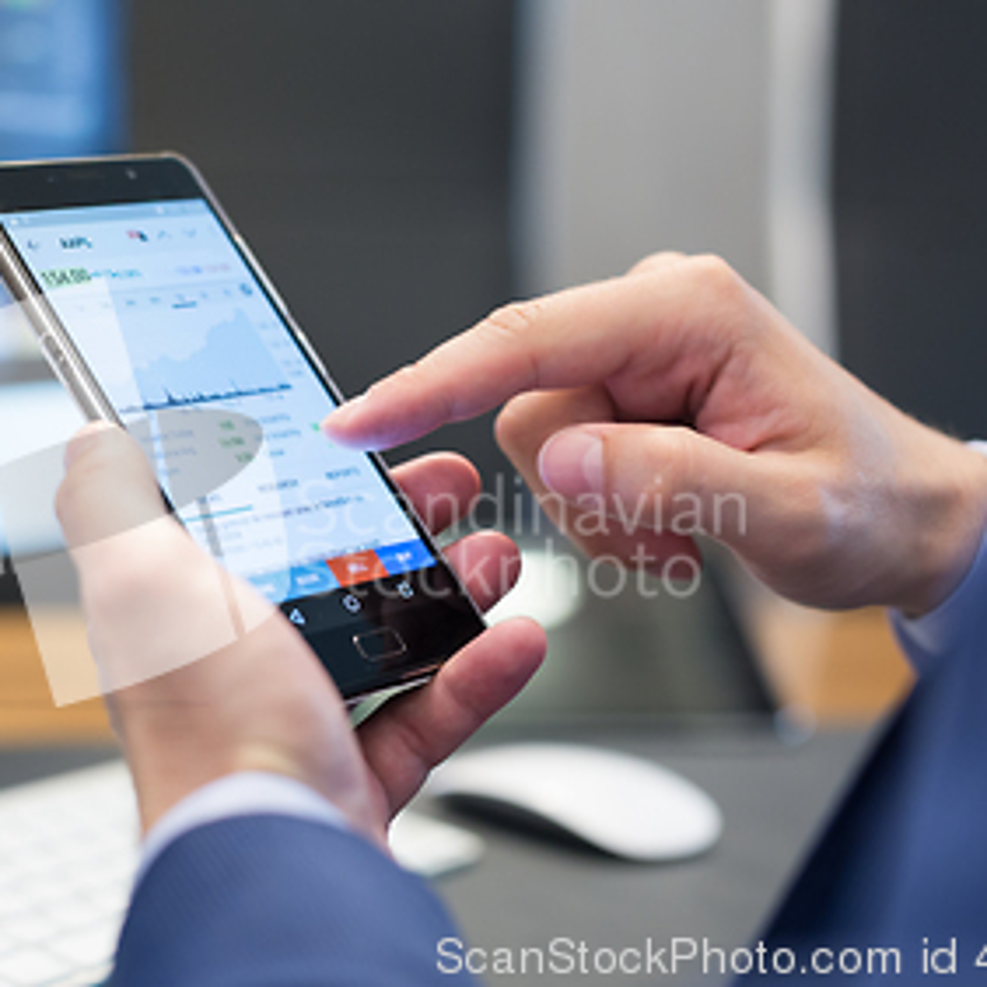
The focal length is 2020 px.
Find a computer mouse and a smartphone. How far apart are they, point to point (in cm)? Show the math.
Computer mouse: at (586, 796), depth ~ 66.0 cm
Smartphone: at (232, 358), depth ~ 55.5 cm
Offset across the image ~ 17.6 cm
Depth offset = 66.0 - 55.5 = 10.5 cm
Total distance = sqrt(offset across the image**2 + depth offset**2) = sqrt(17.6**2 + 10.5**2) = 20.5 cm
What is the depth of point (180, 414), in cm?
53.0
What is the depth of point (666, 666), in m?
0.83
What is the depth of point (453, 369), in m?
0.53
